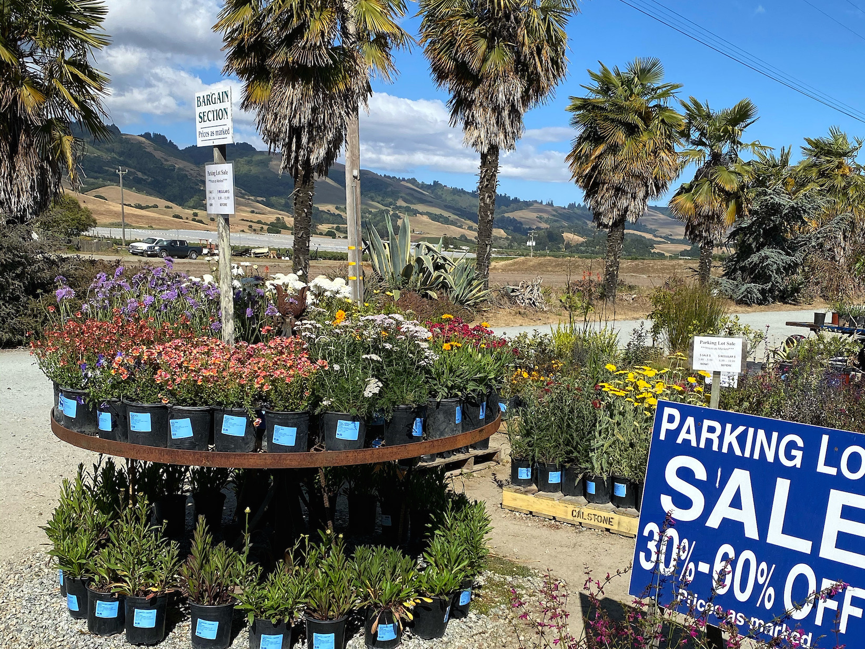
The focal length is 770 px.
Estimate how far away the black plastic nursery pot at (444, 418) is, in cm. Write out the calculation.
Edges: (443, 398), (443, 437)
Actual span: about 19.6 cm
Span in pixels = 437 - 398 = 39 px
Depth = focal length * actual span / span in pixels = 770 * 19.6 / 39 = 387.0 cm
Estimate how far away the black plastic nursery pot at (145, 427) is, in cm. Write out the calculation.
Edges: (146, 404), (146, 446)
Actual span: about 18.4 cm
Span in pixels = 446 - 404 = 42 px
Depth = focal length * actual span / span in pixels = 770 * 18.4 / 42 = 337.3 cm
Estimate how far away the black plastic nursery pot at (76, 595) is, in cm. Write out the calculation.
Edges: (74, 577), (74, 619)
Actual span: about 20.8 cm
Span in pixels = 619 - 577 = 42 px
Depth = focal length * actual span / span in pixels = 770 * 20.8 / 42 = 381.3 cm
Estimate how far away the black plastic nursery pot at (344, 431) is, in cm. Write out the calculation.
Edges: (323, 431), (365, 431)
Actual span: about 19.0 cm
Span in pixels = 365 - 323 = 42 px
Depth = focal length * actual span / span in pixels = 770 * 19.0 / 42 = 348.3 cm
